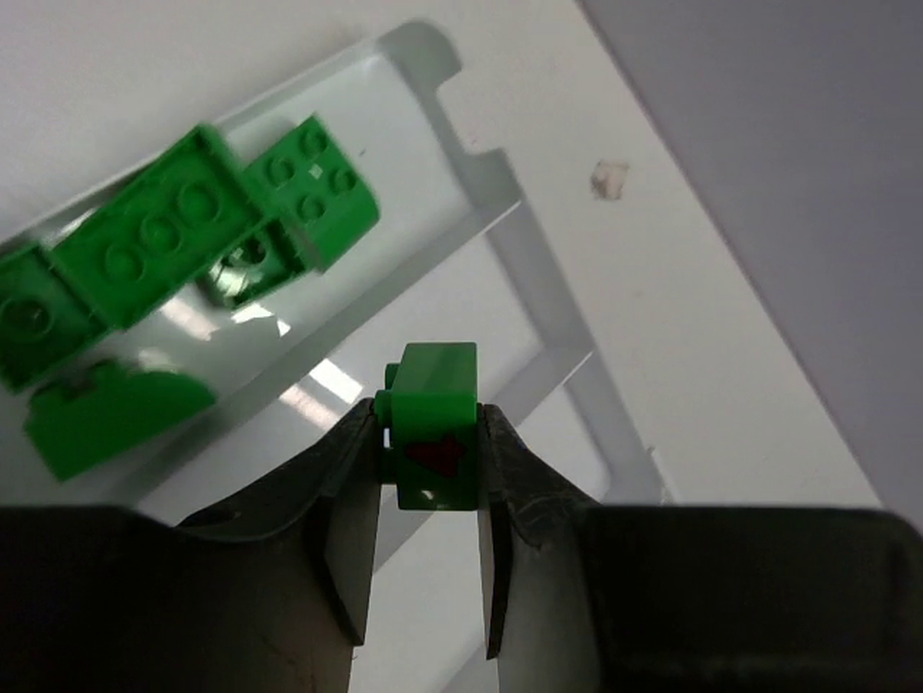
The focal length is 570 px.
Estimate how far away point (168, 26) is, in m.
0.189
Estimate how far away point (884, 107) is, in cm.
25.6
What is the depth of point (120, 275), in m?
0.170
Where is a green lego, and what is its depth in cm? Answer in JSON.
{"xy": [427, 400], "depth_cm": 12.9}
